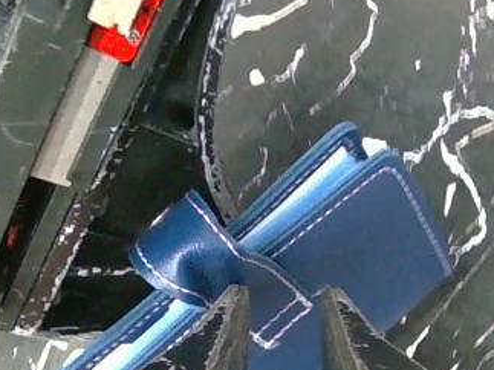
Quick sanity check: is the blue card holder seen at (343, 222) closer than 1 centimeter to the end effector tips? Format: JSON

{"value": false}

